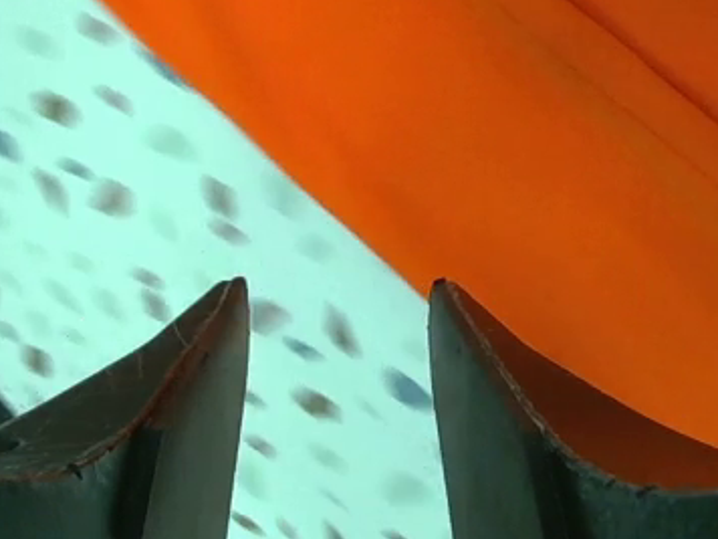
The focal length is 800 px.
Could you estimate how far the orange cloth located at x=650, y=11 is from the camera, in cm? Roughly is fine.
Roughly 17 cm from the viewpoint.
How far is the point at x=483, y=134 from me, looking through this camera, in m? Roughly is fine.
The depth is 0.21 m.
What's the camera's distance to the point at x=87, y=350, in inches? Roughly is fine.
14 in from the camera.
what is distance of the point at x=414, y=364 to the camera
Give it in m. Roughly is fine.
0.27 m.
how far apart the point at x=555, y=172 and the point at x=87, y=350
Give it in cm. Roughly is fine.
That's roughly 23 cm.
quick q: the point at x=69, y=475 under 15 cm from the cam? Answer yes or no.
yes
